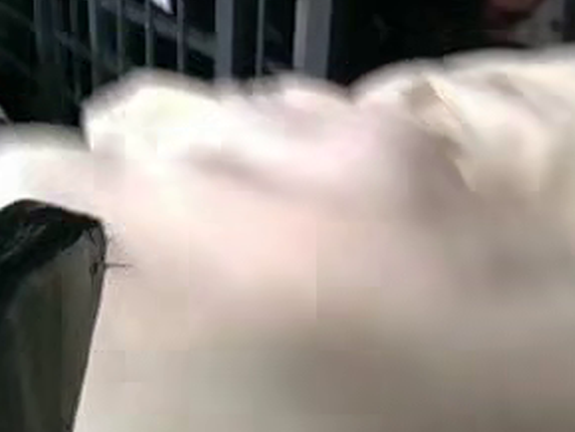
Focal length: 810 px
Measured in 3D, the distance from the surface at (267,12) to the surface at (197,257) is 113 cm.
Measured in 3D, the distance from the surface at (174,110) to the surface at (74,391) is 12 cm.
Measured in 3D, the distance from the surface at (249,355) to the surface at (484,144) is 10 cm.
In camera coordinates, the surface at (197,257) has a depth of 13 cm.
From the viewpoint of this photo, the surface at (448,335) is 11 cm away.
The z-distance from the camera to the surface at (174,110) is 21 cm.
